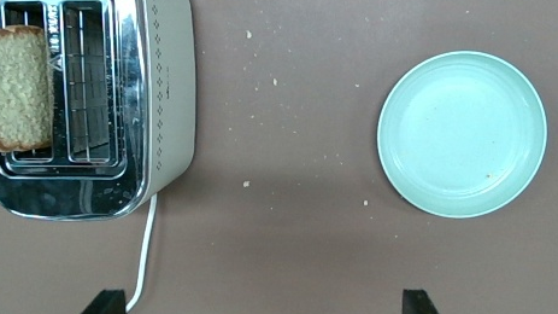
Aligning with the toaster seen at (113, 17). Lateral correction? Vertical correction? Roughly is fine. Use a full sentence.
The sideways and vertical offset from the gripper's axis to the toaster is 143 mm left and 130 mm up.

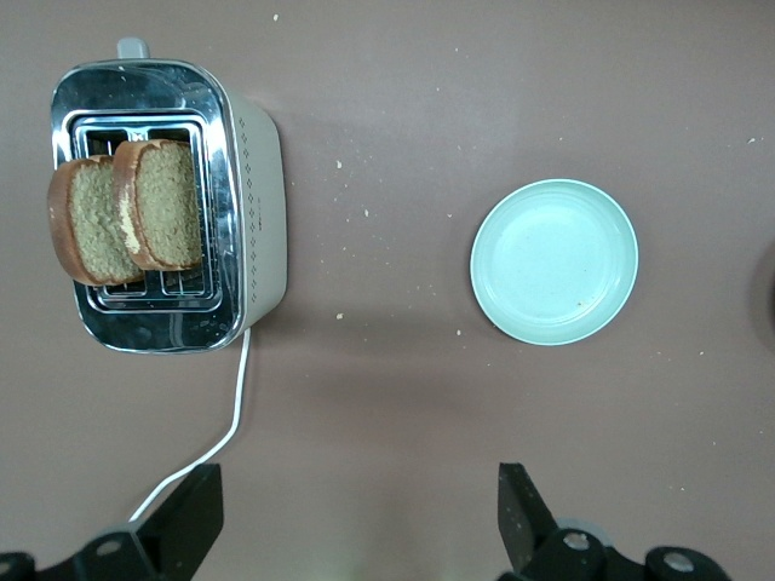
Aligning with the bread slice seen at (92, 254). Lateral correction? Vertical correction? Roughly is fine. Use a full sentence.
The sideways and vertical offset from the gripper's axis to the bread slice seen at (92, 254) is 225 mm left and 76 mm up.

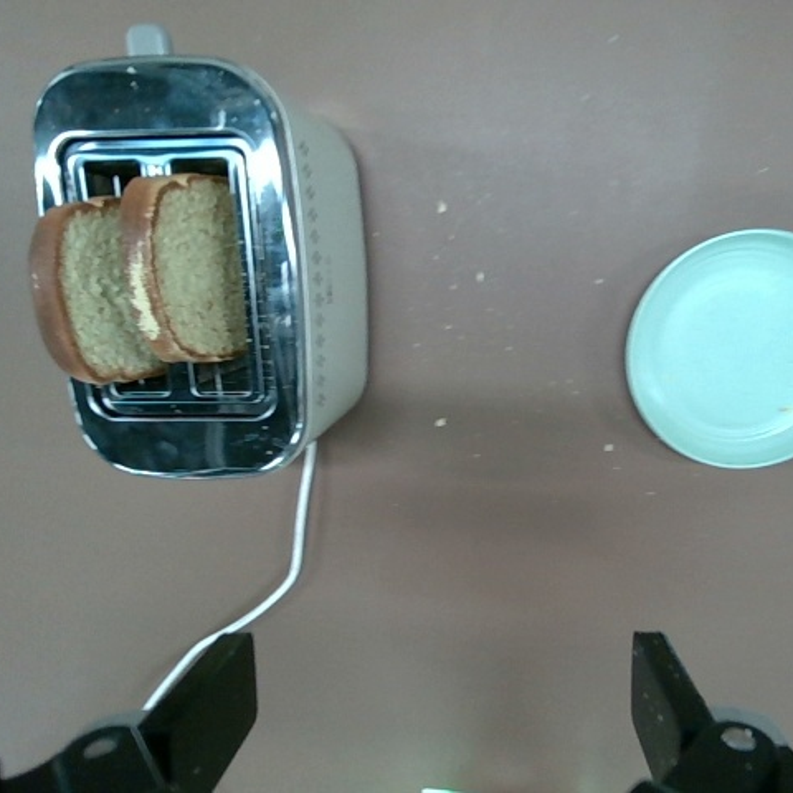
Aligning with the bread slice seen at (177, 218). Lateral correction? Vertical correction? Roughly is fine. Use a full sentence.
The sideways and vertical offset from the gripper's axis to the bread slice seen at (177, 218) is 156 mm left and 145 mm up.

